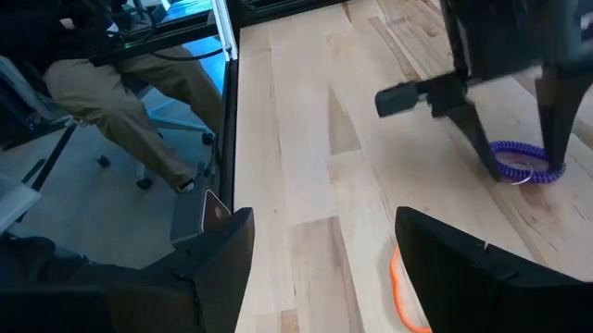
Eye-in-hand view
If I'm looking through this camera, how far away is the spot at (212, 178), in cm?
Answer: 28.5
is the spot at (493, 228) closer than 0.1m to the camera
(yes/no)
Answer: no
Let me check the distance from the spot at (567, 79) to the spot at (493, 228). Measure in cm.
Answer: 11.1
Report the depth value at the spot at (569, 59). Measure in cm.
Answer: 17.6
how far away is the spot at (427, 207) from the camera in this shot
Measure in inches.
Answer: 9.7
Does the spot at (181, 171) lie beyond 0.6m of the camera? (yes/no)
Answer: yes
